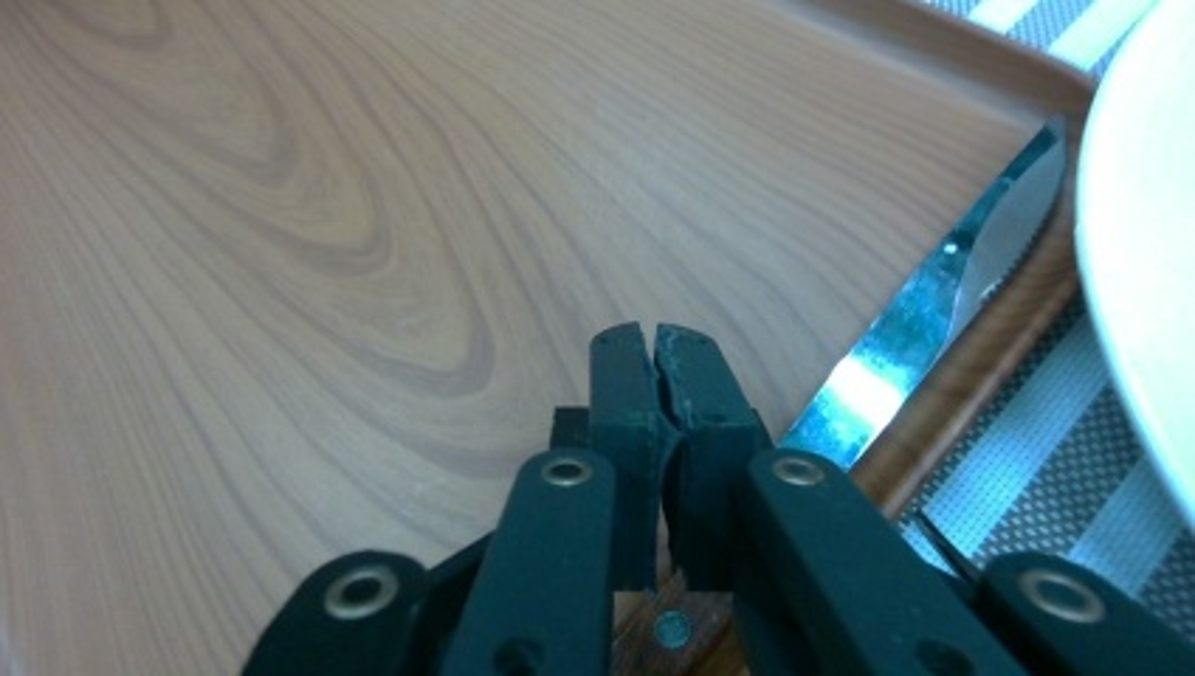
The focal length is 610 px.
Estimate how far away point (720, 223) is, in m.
0.148
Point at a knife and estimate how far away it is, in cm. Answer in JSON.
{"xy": [959, 274], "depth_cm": 13.0}
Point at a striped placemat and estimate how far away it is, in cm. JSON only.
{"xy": [1047, 485], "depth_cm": 11.6}
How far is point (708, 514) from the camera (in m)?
0.074
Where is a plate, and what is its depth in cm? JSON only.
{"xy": [1134, 232], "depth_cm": 10.0}
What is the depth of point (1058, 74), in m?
0.141
